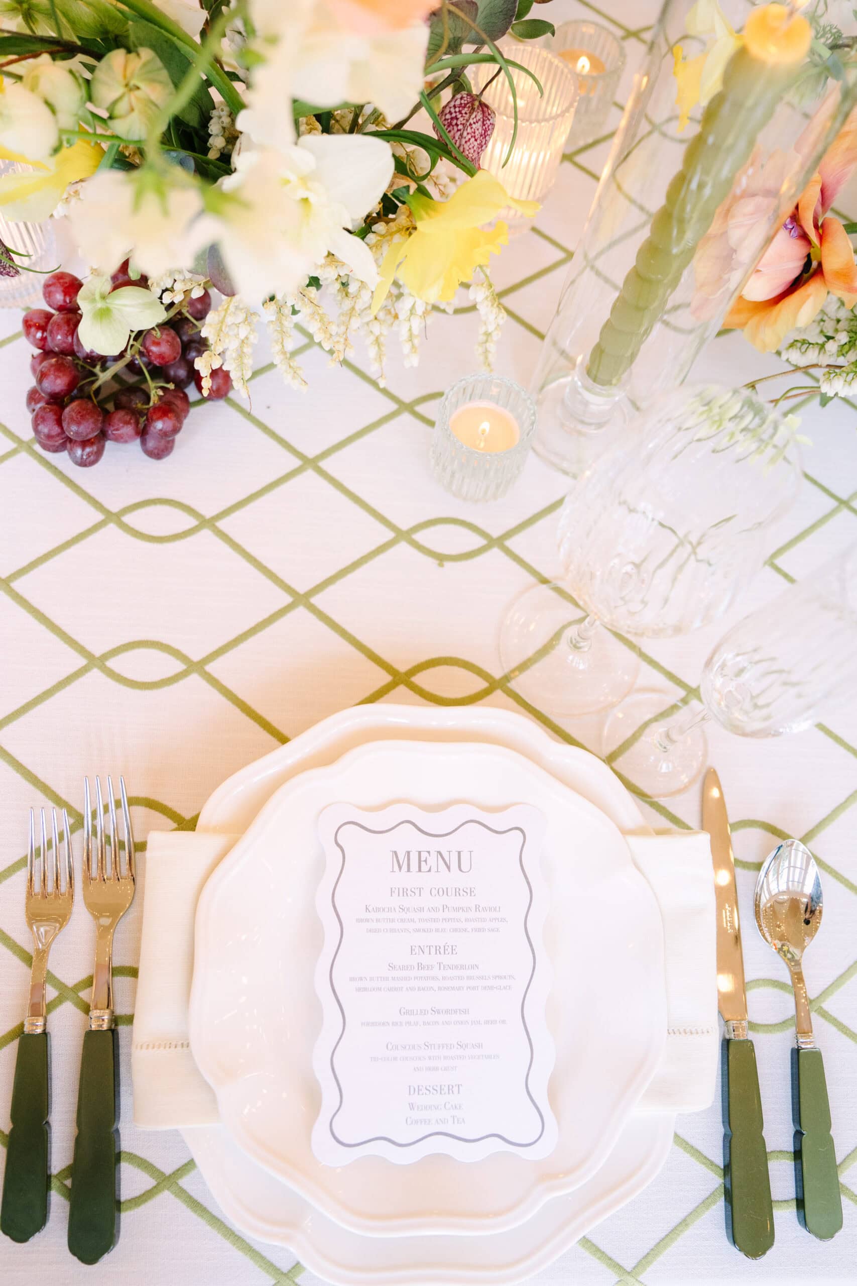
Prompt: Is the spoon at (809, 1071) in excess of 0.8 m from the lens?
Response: No

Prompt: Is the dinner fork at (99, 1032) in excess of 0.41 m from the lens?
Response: Yes

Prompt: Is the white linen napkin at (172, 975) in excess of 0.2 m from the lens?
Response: Yes

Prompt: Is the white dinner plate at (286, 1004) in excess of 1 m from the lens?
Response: No

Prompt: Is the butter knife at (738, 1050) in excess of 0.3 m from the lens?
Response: Yes

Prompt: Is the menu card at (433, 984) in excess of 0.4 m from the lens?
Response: Yes

